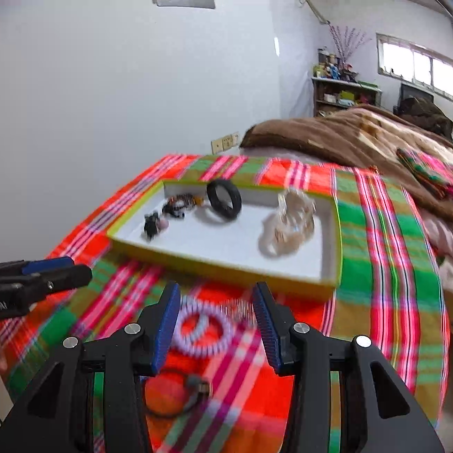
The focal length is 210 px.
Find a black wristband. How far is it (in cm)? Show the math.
Location: (229, 211)
Edges: (218, 178), (232, 219)
Span in the image = sqrt((232 - 218)^2 + (219 - 178)^2) = 43 px
True span: about 5.9 cm
Depth = focal length * true span / span in the image = 210 * 5.9 / 43 = 28.8 cm
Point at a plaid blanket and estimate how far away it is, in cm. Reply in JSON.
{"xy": [387, 296], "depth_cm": 16.8}
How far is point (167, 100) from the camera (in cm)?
89.6
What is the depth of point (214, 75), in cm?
98.7
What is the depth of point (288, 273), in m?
0.218
